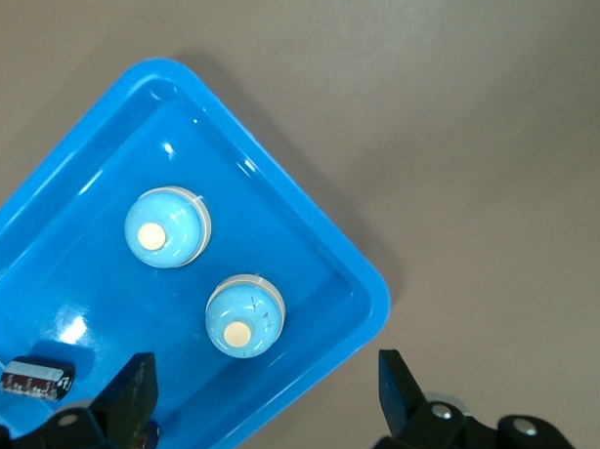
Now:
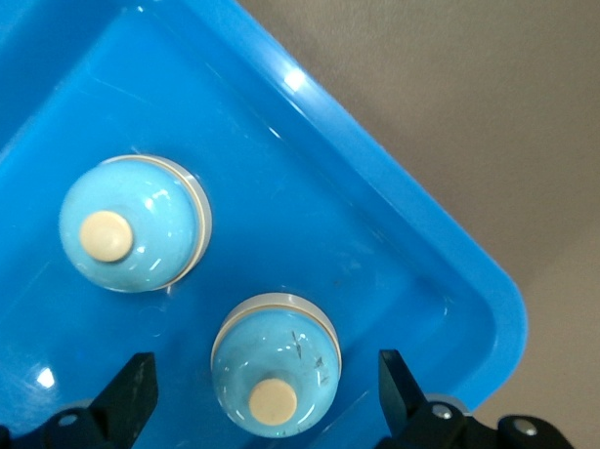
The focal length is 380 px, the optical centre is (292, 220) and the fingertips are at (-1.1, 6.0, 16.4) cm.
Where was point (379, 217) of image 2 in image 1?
[310, 234]
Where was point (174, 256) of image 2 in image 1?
[187, 248]
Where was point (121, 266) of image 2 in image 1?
[157, 253]
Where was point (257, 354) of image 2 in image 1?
[231, 307]
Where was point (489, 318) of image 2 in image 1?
[368, 298]
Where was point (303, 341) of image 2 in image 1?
[257, 302]
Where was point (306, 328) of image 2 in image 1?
[260, 295]
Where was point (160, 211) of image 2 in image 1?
[181, 222]
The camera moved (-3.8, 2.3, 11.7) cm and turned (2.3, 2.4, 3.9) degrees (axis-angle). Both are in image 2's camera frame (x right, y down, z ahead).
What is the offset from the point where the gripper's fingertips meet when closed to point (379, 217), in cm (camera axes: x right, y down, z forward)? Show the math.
In image 1: (310, 234)
Lens distortion: small
With the camera's turn undone = (310, 234) rotated by (-2.3, -2.4, -3.9) degrees = (296, 249)
Disparity in x = 296 - 379 = -83 px
Pixels from centre = 296 - 292 = 4 px
Depth = (focal length × move right - pixels from centre × move ahead) / disparity = (380 × (-3.8) - 4 × 11.7) / (-83) = (-1444 - 46.8) / (-83) = -1490.8 / (-83) = 18.0 cm
Right of the camera = (x - centre x) × depth / focal length = (379 - 292) × 18.0 / 380 = 4.1 cm
Down from the camera = (y - centre y) × depth / focal length = (217 - 220) × 18.0 / 380 = -0.1 cm
Offset = (right, down, depth) - fingertips = (4.1, -0.1, 18.0) - (-1.1, 6.0, 16.4) = (5.2, -6.1, 1.6) cm
Between the fingers? no
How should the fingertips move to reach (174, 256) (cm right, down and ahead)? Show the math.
In image 1: (187, 248)
Lens distortion: small
With the camera's turn undone = (187, 248) rotated by (-2.3, -2.4, -3.9) degrees = (172, 272)
Disparity in y = 272 - 256 = 16 px
Pixels from centre = 272 - 220 = 52 px
Depth = (focal length × move down - pixels from centre × move ahead) / disparity = (380 × 2.3 - 52 × 11.7) / 16 = (874 - 608.4) / 16 = 265.6 / 16 = 16.6 cm
Right of the camera = (x - centre x) × depth / focal length = (174 - 292) × 16.6 / 380 = -5.2 cm
Down from the camera = (y - centre y) × depth / focal length = (256 - 220) × 16.6 / 380 = 1.6 cm
Offset = (right, down, depth) - fingertips = (-5.2, 1.6, 16.6) - (-1.1, 6.0, 16.4) = (-4.1, -4.4, 0.2) cm
Between the fingers? no
